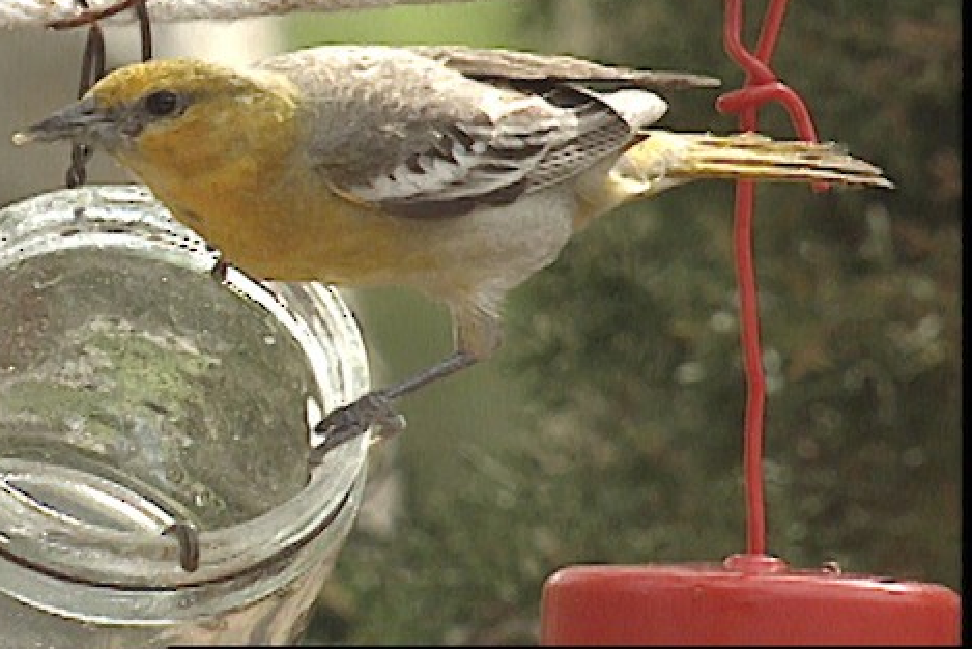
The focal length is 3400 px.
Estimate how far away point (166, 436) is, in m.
0.714
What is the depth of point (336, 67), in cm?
71.8
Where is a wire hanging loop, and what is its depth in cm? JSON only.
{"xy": [740, 229], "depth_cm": 67.8}
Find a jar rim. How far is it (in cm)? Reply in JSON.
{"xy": [83, 538], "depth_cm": 64.4}
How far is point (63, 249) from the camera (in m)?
0.708
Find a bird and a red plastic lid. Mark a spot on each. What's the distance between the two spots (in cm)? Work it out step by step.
Bird: pixel (411, 171), depth ~ 71.1 cm
Red plastic lid: pixel (742, 606), depth ~ 59.6 cm
Gap across the image ~ 9.5 cm
Depth gap = 71.1 - 59.6 = 11.5 cm
Straight-line distance = sqrt(gap across the image**2 + depth gap**2) = sqrt(9.5**2 + 11.5**2) = 14.9 cm
